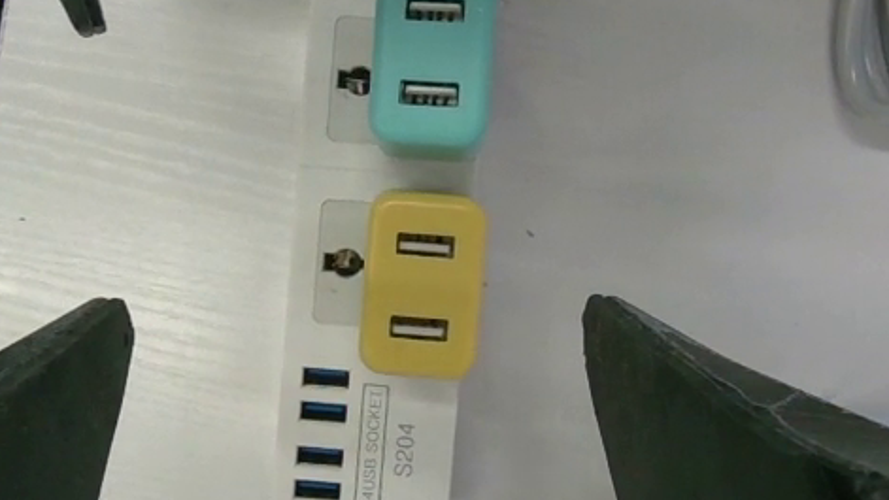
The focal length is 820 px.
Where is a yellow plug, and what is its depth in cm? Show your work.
Location: (427, 227)
Edge pixels: (415, 377), (430, 193)
Apparent size = sqrt((430 - 415)**2 + (377 - 193)**2) = 185 px
Real size ~ 4.0 cm
Depth = focal length * real size / apparent size = 820 * 4.0 / 185 = 17.7 cm
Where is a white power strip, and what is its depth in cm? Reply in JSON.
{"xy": [389, 438], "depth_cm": 22.2}
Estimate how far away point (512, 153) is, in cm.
24.9
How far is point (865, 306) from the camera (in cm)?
24.8
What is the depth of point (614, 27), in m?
0.25
